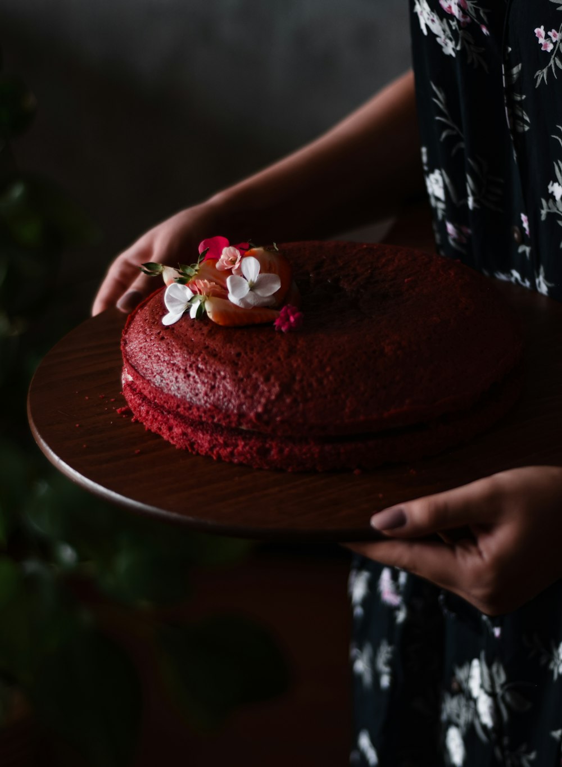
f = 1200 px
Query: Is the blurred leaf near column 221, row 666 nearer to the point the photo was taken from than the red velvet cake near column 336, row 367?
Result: no
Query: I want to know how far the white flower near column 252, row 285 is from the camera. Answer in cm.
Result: about 64.8 centimeters
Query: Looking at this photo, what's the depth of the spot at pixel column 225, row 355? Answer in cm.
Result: about 64.7 centimeters
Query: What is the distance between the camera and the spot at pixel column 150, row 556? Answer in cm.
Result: about 91.1 centimeters
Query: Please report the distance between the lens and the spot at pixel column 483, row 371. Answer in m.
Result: about 0.647 meters
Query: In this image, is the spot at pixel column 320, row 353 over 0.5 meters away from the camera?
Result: yes
